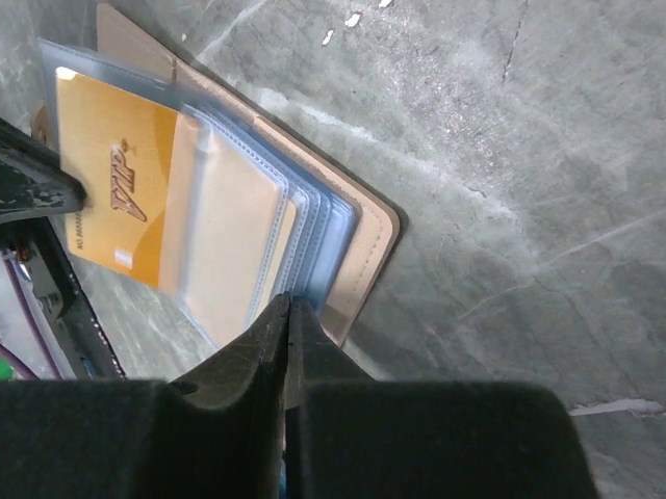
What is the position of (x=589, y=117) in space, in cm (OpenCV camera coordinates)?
(4.8, -2.5, 8.7)

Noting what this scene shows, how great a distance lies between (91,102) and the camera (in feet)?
0.50

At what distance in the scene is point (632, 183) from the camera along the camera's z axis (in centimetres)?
8.6

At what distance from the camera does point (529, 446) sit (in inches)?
1.22

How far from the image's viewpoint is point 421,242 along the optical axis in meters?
0.12

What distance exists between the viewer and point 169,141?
0.15 meters

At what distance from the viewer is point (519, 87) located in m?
0.09

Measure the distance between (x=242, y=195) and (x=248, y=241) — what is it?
0.051 feet

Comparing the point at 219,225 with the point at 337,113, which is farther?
the point at 219,225

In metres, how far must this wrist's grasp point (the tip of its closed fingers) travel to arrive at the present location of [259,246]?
0.02

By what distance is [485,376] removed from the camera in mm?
121

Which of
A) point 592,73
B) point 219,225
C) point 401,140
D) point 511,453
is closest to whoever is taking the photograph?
point 511,453

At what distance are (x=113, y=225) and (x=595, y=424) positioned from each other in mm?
175

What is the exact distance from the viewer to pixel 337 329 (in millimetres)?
148

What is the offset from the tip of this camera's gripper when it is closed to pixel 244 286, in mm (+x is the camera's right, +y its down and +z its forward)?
(-17, -5, 9)

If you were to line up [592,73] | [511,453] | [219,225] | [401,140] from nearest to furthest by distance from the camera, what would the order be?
1. [511,453]
2. [592,73]
3. [401,140]
4. [219,225]

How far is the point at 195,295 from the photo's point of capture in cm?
18.1

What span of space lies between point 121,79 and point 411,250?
0.364 feet

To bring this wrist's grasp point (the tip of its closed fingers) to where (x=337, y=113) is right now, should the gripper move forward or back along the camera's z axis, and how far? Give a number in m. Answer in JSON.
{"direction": "back", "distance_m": 0.024}

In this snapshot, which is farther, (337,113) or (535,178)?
(337,113)

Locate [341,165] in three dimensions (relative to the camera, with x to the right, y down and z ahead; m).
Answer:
(0.002, -0.024, 0.129)

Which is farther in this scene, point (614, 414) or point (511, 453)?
point (614, 414)

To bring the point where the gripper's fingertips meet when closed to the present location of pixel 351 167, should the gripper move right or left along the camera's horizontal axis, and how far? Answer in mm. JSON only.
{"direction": "right", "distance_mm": 19}

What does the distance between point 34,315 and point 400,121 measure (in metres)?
0.49

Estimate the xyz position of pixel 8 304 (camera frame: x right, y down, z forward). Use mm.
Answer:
(-416, 70, 553)

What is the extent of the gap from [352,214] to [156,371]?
212 millimetres

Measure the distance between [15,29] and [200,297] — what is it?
0.22 m
